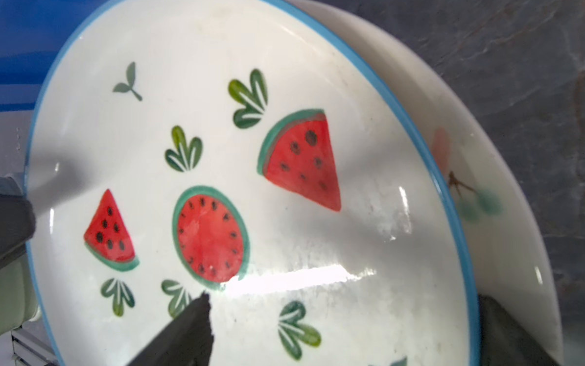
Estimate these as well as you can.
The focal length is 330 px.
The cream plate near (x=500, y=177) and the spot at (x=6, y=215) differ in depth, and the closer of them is the cream plate near (x=500, y=177).
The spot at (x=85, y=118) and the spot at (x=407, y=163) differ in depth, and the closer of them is the spot at (x=407, y=163).
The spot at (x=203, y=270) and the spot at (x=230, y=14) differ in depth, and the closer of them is the spot at (x=230, y=14).
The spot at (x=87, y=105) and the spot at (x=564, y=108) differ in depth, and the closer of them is the spot at (x=564, y=108).
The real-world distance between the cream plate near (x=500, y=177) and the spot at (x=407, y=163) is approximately 0.023 m.
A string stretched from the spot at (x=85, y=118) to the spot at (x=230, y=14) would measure 0.096 m.
